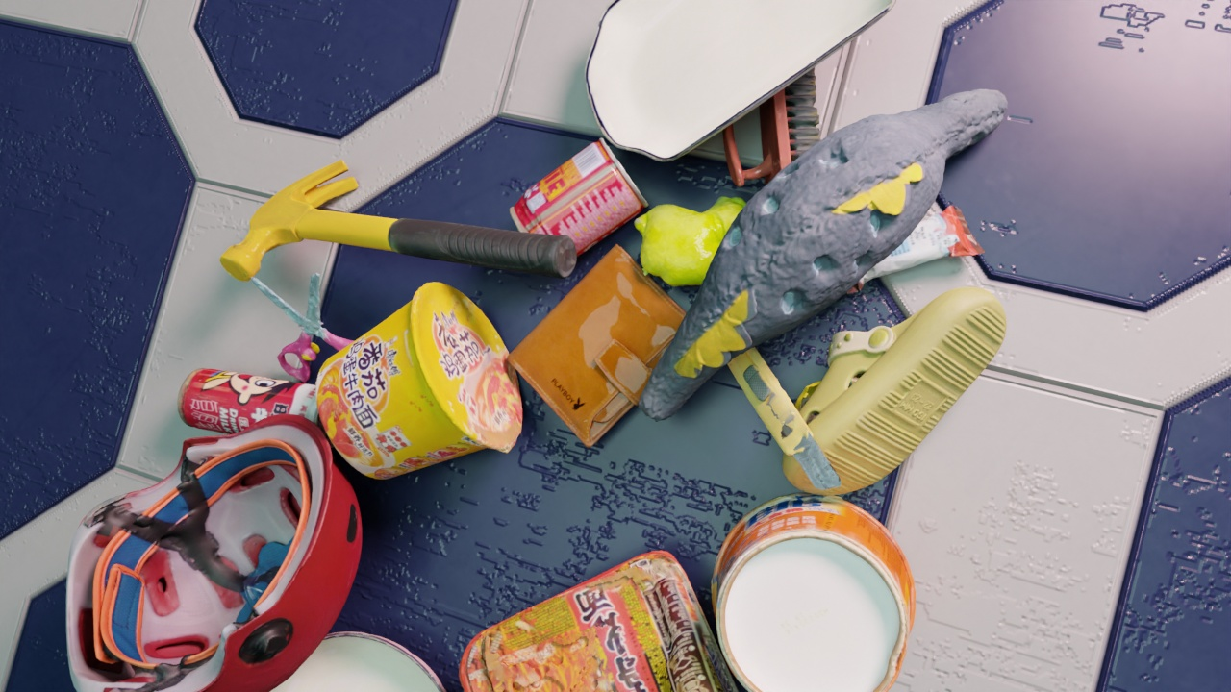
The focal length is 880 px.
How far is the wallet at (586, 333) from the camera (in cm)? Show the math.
Endpoints: (546, 403), (662, 289)
True span ≈ 13.0 cm
Apparent span = √((662 − 546)² + (403 − 289)²) = 163 px
Depth = focal length × true span ÷ apparent span = 880 × 13.0 ÷ 163 = 70.2 cm
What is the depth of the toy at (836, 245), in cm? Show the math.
Endpoints: (648, 417), (999, 90)
True span ≈ 33.1 cm
Apparent span = √((999 − 648)² + (417 − 90)²) = 480 px
Depth = focal length × true span ÷ apparent span = 880 × 33.1 ÷ 480 = 60.7 cm
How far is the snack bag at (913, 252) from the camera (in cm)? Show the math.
Endpoints: (851, 291), (983, 251)
True span ≈ 10.3 cm
Apparent span = √((983 − 851)² + (291 − 251)²) = 138 px
Depth = focal length × true span ÷ apparent span = 880 × 10.3 ÷ 138 = 65.7 cm
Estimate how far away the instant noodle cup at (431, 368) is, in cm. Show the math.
Endpoints: (315, 400), (508, 357)
True span ≈ 15.4 cm
Apparent span = √((508 − 315)² + (400 − 357)²) = 198 px
Depth = focal length × true span ÷ apparent span = 880 × 15.4 ÷ 198 = 68.4 cm
